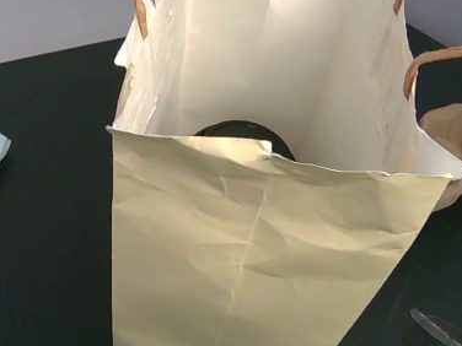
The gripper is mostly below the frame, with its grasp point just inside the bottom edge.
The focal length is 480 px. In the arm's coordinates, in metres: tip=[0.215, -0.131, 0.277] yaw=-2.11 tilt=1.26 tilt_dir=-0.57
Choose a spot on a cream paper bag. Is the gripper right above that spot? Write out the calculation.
Cream paper bag: pixel (253, 255)
Going straight down, the gripper lands: below the picture
Error right in the picture ≈ 0.035 m
Error up in the picture ≈ 0.071 m
Picture right, in the arm's axes = (cos(yaw), sin(yaw)) = (cos(-2.11), sin(-2.11)) = (-0.513, -0.858)
Picture up, in the arm's axes = (-sin(yaw), cos(yaw)) = (0.858, -0.513)
Move = error right * picture right + error up * picture up = 0.035 * (-0.513, -0.858) + 0.071 * (0.858, -0.513) = (0.043, -0.066) m
Goal = tip + move = (0.215, -0.131) + (0.043, -0.066) = (0.258, -0.197) m
Length of the move = sqrt(0.043^2 + (-0.066)^2) = 0.079 m
Lined up (within 0.02 m)? 0.079 >= 0.02, so no
